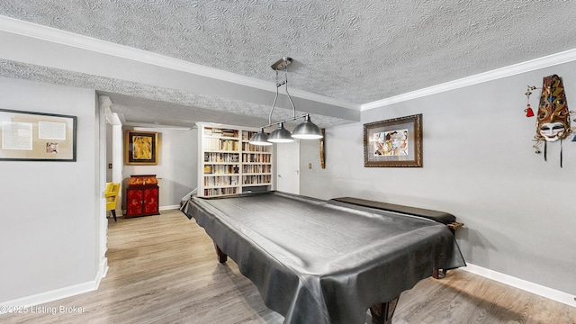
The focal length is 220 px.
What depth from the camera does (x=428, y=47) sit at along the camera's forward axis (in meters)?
1.91

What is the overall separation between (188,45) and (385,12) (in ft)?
5.15

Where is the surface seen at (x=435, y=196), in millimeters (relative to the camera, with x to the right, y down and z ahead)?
(1917, 451, 2875)

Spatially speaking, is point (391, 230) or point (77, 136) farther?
point (77, 136)

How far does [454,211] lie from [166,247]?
3892 millimetres

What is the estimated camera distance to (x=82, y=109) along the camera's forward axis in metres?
2.13

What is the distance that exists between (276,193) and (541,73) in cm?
322

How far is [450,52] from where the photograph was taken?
2.00 m

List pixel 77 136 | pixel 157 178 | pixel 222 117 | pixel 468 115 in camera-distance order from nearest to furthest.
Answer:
pixel 77 136 < pixel 468 115 < pixel 222 117 < pixel 157 178

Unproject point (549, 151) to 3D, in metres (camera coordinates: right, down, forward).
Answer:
(2.49, -0.10, 2.10)

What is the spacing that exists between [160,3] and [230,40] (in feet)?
1.79

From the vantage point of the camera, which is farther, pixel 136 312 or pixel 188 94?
pixel 188 94

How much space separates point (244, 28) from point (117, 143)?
4658 millimetres

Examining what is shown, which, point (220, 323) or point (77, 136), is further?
point (77, 136)

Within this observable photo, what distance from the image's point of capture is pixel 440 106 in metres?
2.84

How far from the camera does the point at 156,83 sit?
2109 millimetres

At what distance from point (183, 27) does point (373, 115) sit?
117 inches

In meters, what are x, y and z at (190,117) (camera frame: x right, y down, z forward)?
(-1.82, -0.83, 4.12)

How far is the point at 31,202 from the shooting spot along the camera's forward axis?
6.37 ft

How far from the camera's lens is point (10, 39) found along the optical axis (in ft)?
5.28

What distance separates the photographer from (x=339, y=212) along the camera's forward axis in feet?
7.32

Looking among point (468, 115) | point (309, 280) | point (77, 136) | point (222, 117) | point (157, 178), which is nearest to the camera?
point (309, 280)

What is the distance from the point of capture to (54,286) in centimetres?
203
